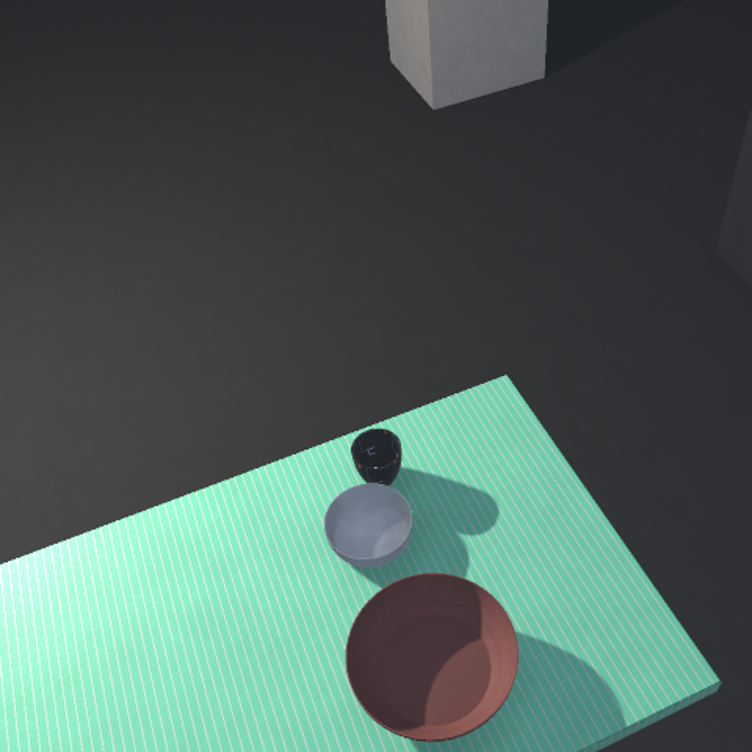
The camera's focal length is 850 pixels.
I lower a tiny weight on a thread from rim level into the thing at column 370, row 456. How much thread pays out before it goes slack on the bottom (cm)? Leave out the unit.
6
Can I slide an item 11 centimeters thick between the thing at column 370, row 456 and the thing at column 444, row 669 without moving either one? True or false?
True.
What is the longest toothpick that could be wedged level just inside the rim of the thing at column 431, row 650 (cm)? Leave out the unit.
20
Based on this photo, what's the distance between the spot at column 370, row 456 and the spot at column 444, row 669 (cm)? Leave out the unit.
33
